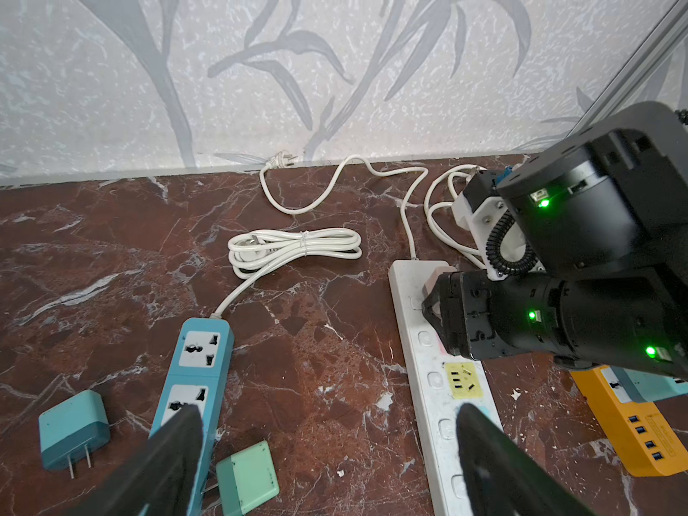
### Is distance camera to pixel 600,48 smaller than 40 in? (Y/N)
Y

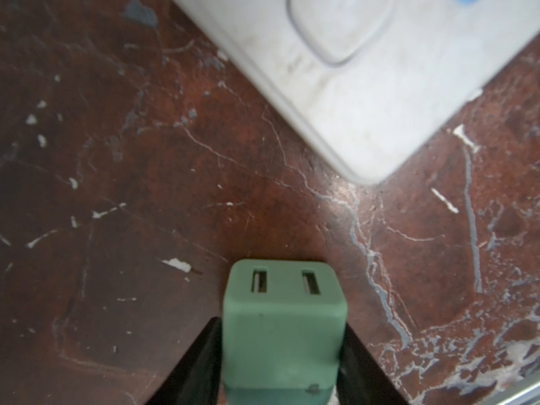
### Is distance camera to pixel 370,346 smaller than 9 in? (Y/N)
Y

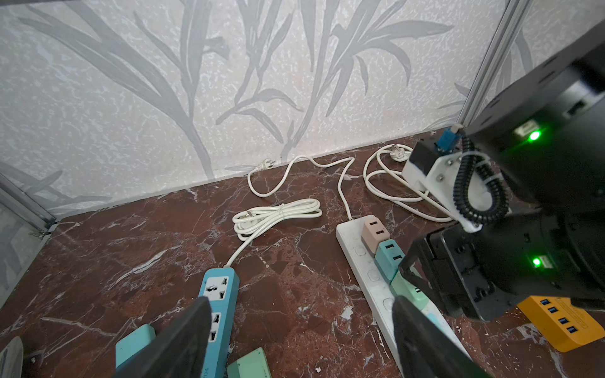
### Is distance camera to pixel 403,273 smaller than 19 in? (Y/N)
Y

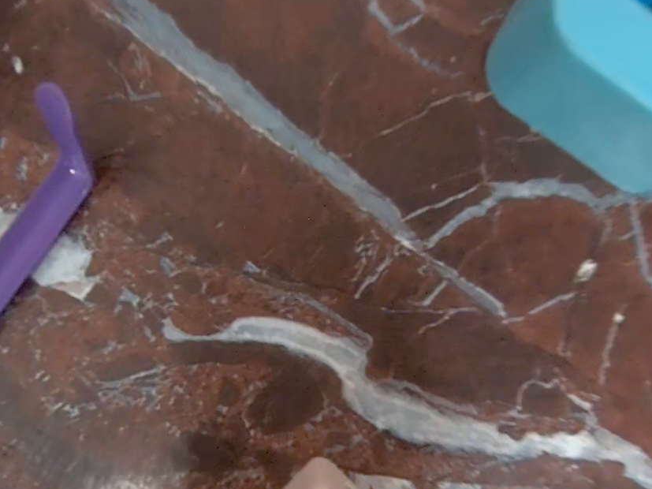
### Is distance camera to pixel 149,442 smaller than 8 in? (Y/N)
Y

